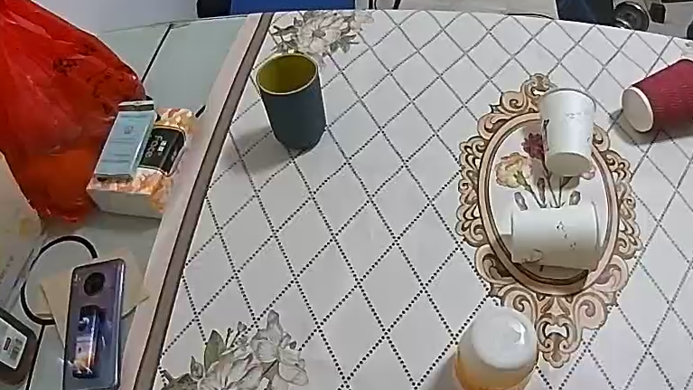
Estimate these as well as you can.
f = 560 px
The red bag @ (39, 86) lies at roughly 52.7 centimetres from the camera.
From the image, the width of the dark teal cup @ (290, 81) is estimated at 6.5 centimetres.
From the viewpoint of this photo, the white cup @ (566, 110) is 60.6 centimetres away.
